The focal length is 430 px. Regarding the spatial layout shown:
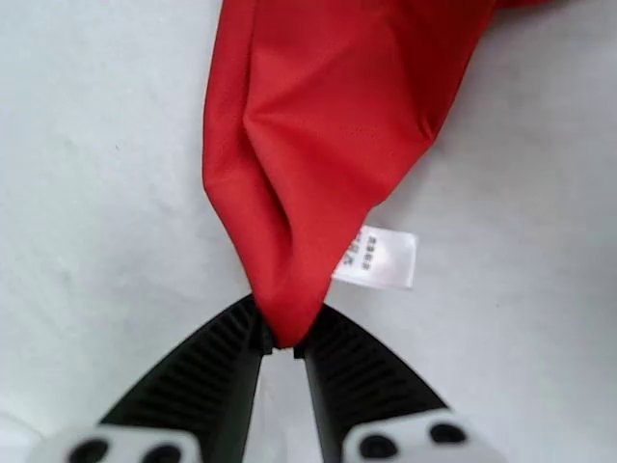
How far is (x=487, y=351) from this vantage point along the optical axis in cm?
14.8

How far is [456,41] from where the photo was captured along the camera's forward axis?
5.04 inches

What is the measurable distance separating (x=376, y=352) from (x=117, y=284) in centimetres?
13.4

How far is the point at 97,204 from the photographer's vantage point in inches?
7.57

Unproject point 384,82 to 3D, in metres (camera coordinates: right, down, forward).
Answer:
(0.023, -0.046, 0.133)

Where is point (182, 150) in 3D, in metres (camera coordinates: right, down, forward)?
(-0.051, -0.033, 0.179)

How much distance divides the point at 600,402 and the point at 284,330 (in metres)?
0.10

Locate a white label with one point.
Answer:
[377,259]

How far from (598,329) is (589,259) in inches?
0.87

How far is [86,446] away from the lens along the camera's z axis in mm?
72

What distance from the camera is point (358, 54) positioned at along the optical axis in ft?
0.44

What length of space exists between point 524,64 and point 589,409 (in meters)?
0.11

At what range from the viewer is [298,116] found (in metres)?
0.13

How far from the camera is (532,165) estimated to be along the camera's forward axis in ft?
0.46

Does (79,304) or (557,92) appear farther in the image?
(79,304)

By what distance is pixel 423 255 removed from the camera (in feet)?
0.50

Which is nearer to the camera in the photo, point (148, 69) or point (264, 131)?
point (264, 131)

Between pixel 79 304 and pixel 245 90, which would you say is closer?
pixel 245 90
